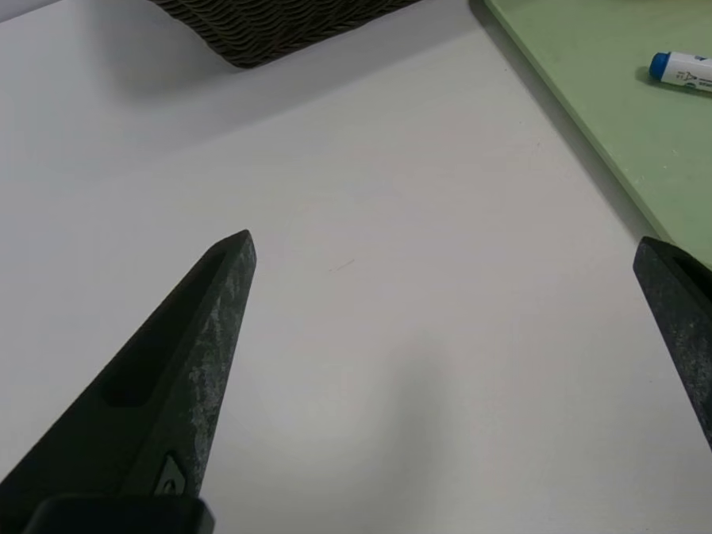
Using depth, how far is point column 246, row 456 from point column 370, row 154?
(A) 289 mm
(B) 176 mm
B
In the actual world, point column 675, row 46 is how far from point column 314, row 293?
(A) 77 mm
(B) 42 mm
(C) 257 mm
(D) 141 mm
C
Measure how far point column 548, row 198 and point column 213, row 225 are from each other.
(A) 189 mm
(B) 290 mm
A
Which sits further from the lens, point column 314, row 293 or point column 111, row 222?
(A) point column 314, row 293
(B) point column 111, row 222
B
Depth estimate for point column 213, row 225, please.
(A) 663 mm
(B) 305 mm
B
